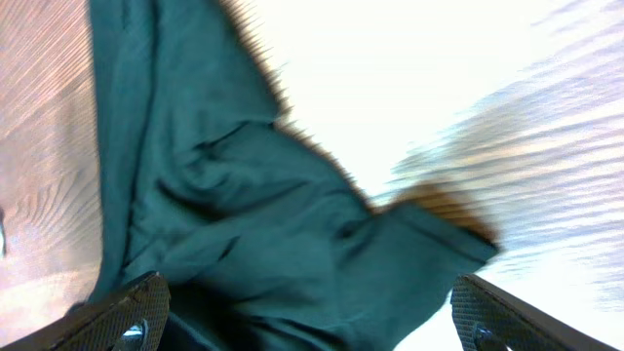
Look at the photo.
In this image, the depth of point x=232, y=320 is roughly 323 mm.
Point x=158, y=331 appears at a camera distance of 91 mm.
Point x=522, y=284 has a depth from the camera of 231 mm.
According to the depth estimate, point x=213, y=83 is 261 mm from the camera.
